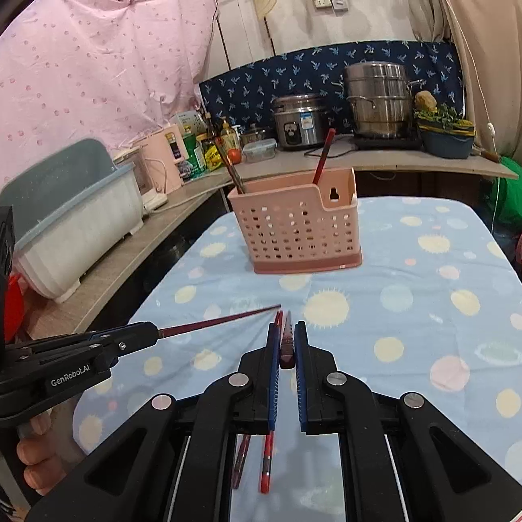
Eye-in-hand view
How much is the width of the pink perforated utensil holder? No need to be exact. About 7 inches.
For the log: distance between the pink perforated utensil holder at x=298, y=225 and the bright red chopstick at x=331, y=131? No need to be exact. I'd say 6 inches.
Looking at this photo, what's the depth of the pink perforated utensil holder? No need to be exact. It's about 14 inches away.
